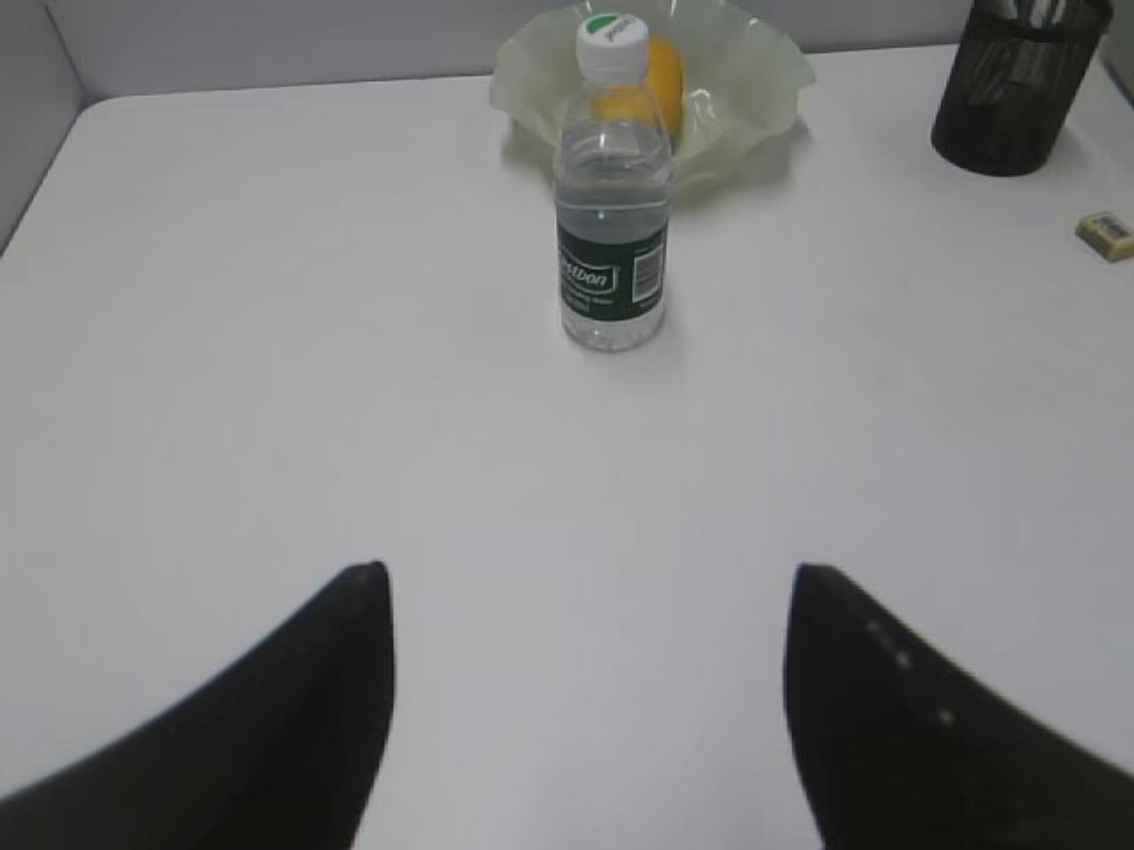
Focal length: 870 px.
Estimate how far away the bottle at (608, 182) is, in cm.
41.6
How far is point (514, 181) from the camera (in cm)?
59.6
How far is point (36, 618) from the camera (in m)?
0.379
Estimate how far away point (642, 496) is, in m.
0.416
